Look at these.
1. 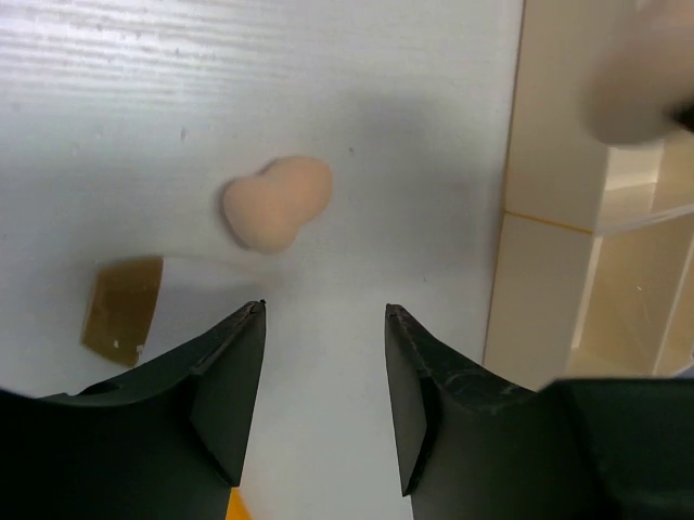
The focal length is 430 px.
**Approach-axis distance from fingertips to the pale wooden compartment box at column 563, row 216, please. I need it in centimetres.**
11.4 cm

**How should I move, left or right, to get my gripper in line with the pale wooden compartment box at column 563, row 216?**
right

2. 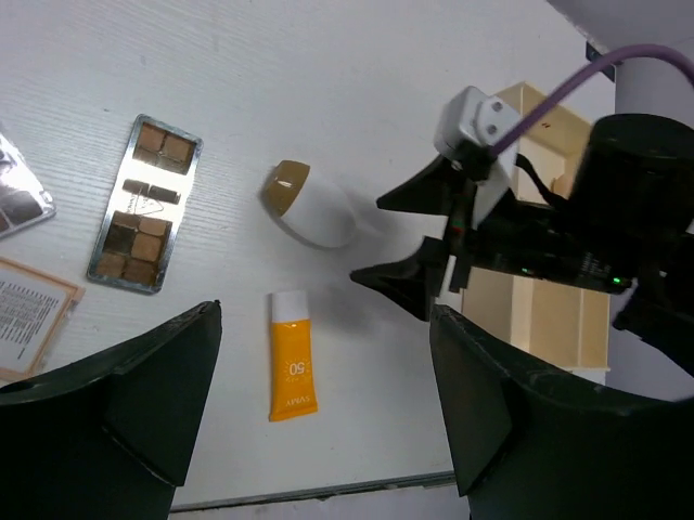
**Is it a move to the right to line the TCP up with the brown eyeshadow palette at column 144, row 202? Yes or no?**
no

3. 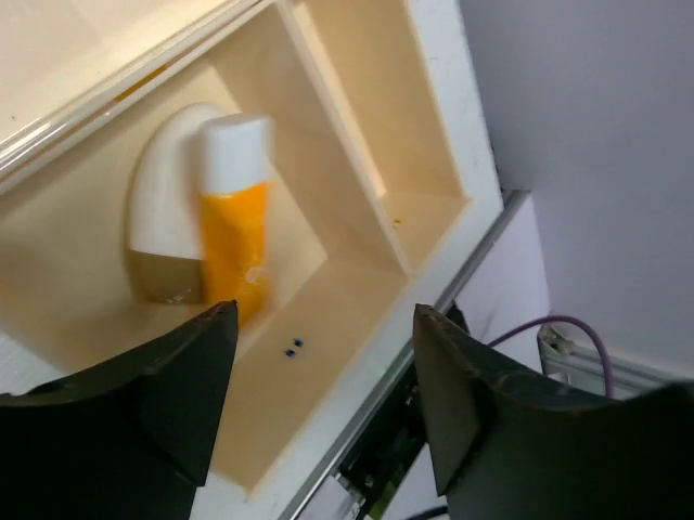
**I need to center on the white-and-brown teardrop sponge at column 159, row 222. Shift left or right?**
left

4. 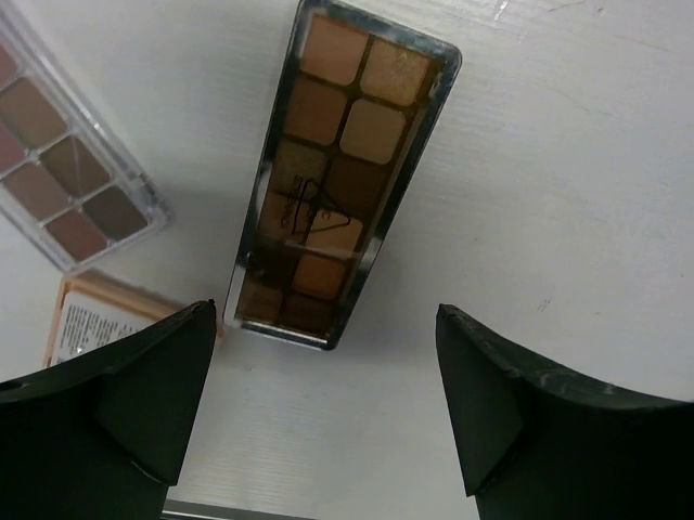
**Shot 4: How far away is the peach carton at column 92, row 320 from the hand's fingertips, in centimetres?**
10.7 cm

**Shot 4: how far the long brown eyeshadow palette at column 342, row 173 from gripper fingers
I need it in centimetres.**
5.0 cm

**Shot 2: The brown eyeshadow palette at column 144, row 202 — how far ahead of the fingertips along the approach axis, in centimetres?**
16.0 cm

